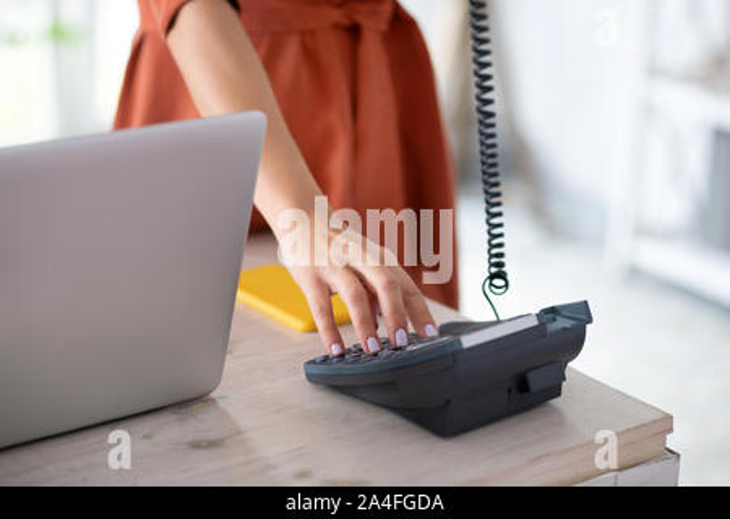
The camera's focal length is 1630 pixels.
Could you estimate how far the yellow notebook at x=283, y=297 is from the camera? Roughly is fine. 187 cm
